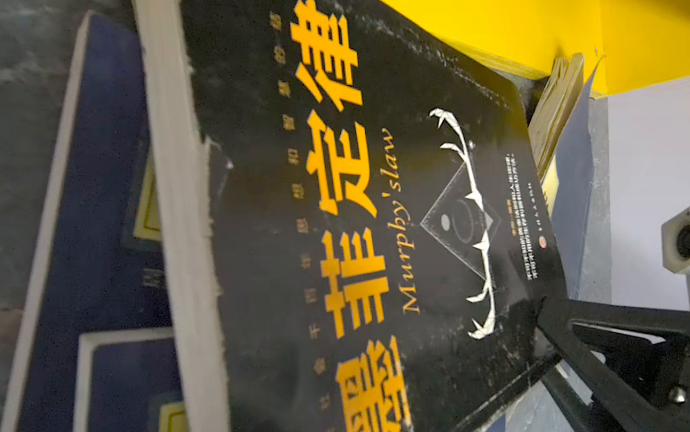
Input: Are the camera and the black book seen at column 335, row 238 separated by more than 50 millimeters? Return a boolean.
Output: True
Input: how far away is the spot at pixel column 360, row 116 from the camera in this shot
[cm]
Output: 12.6 centimeters
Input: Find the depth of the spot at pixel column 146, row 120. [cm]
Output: 10.3 centimeters
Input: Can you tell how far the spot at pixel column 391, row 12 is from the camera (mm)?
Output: 149 millimeters
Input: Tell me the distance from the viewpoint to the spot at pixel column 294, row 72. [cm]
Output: 10.9 centimeters
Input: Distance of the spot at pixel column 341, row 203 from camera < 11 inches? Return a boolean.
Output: True
